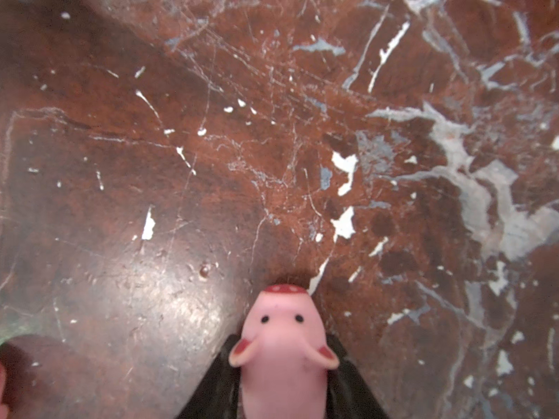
point (257, 83) range from camera - 10.3 centimeters
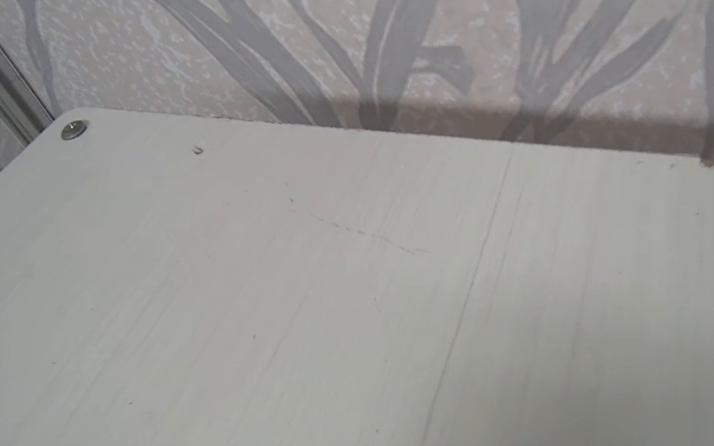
point (124, 53) range from camera - 58.0 centimeters
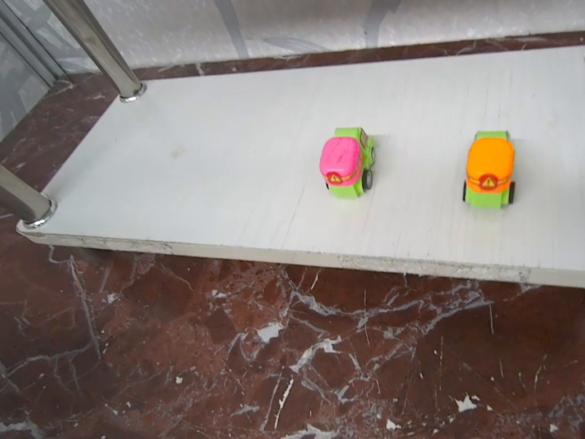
the orange-topped car at (489, 169) range from camera - 19.7 centimeters
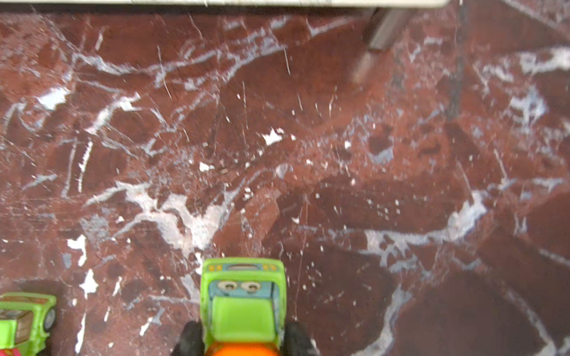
the green-and-orange car at (242, 297) range from camera - 9.0 centimeters
